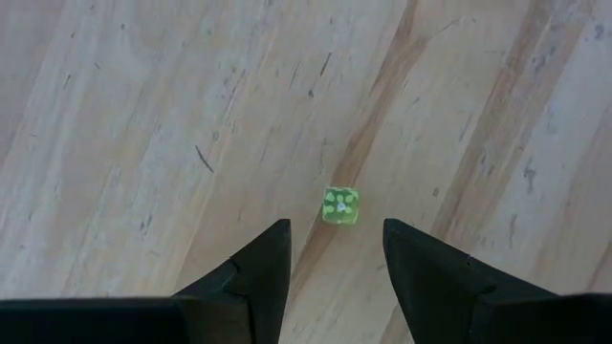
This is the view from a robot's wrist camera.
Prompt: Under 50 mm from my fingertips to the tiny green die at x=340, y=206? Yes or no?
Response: Yes

